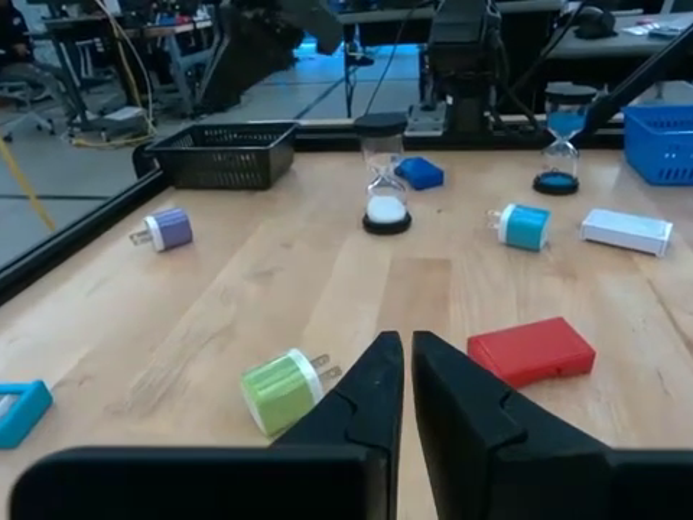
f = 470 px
the depth at the spot at pixel (52, 132) (feet)?
13.5 feet

Is it the spot at pixel (6, 187) or the spot at pixel (5, 59) that's closer to the camera?
The spot at pixel (6, 187)

closest to cam between the spot at pixel (169, 413) and the spot at pixel (145, 107)?
The spot at pixel (169, 413)

How far is the spot at pixel (90, 156) from me, looking through this camera (feet)?
11.7 feet

how far away is the spot at pixel (42, 452) from the camera in this shot
I need it in feet.
0.8 feet

What's the straight distance from the spot at pixel (42, 452) over to the spot at pixel (169, 413) (feet)?
0.2 feet

Between the spot at pixel (90, 156) and the spot at pixel (5, 59), how far is it (feet)?
3.6 feet

